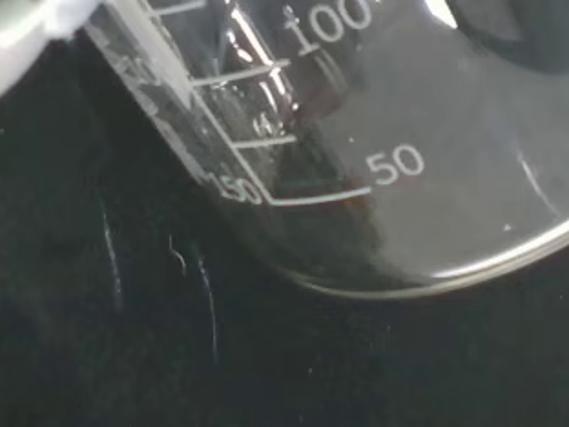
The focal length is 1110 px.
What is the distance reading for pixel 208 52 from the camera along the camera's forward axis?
0.14m

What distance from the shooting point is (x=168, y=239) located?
0.985ft

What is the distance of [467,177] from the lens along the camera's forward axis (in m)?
0.15

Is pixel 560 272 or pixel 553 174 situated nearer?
pixel 553 174

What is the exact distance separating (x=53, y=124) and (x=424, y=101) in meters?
0.14

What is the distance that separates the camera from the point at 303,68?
0.470 feet

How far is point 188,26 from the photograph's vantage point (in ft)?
0.47

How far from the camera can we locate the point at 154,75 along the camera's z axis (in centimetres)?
14.9

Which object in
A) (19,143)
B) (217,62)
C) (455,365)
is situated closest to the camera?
(217,62)

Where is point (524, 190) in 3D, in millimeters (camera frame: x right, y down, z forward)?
(32, -3, 152)

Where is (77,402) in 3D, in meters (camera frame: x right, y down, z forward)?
(-0.054, 0.049, 0.292)

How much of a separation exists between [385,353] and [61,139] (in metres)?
0.15

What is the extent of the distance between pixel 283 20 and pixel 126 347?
17.5cm

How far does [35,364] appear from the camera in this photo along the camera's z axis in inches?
11.05

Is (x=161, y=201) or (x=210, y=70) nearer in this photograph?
(x=210, y=70)

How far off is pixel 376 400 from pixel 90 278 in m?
0.13

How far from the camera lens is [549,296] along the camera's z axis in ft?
1.40

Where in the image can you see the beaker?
(469,37)
